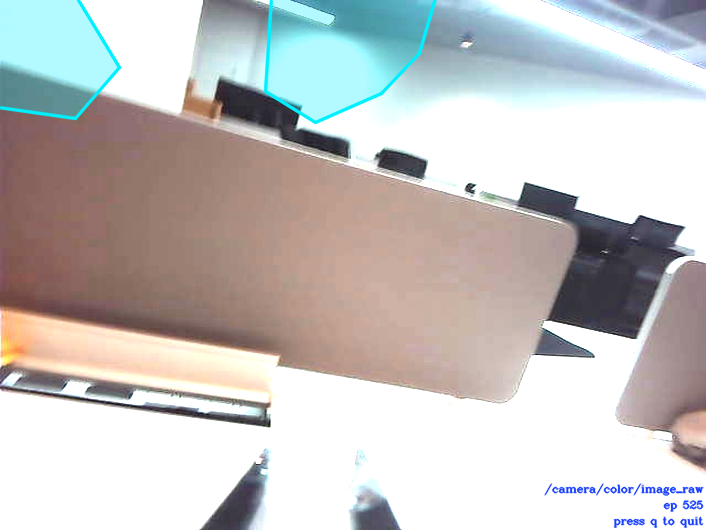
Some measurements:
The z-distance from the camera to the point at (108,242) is 66 cm.
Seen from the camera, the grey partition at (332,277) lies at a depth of 73 cm.
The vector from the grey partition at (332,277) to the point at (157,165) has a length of 28 cm.
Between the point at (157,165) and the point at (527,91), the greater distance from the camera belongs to the point at (527,91).
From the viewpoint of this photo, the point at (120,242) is 66 cm away.
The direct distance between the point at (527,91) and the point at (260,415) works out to 490 cm.
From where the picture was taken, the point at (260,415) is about 66 cm away.
